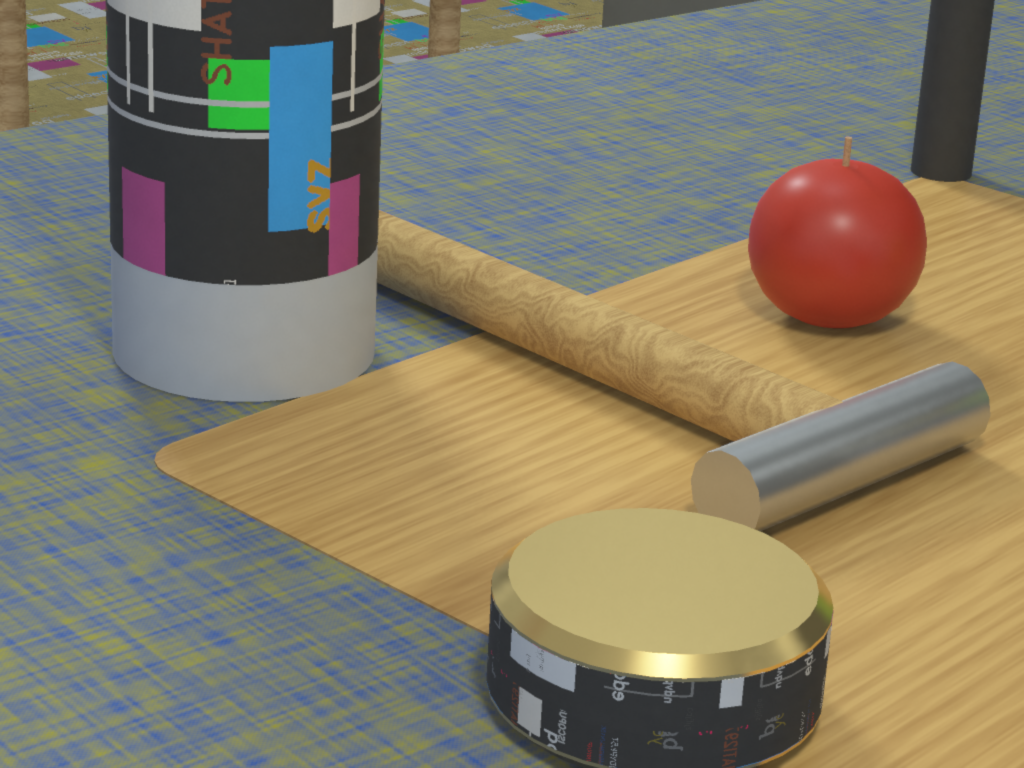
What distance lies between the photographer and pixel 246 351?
750 millimetres

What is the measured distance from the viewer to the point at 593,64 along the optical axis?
1.153m

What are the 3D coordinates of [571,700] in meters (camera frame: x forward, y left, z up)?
(0.557, -0.014, -0.075)

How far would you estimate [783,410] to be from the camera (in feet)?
2.355

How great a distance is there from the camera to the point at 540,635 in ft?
1.836

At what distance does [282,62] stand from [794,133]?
0.400 metres

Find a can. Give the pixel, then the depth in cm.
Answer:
[658,641], 55.4 cm

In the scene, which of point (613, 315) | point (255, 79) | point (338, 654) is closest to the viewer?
point (338, 654)

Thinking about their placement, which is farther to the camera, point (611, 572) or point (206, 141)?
point (206, 141)

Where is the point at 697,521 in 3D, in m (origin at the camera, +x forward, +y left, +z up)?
(0.614, -0.048, -0.036)

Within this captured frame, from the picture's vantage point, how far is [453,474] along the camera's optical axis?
2.343 feet

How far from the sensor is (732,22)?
124.3 centimetres

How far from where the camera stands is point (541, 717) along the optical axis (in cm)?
56.5

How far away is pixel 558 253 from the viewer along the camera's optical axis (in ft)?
2.958

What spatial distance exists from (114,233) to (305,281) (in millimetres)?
67

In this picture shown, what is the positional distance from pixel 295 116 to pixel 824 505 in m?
0.200

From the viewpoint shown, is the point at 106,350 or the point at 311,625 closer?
the point at 311,625

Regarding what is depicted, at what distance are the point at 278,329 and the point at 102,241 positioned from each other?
165mm
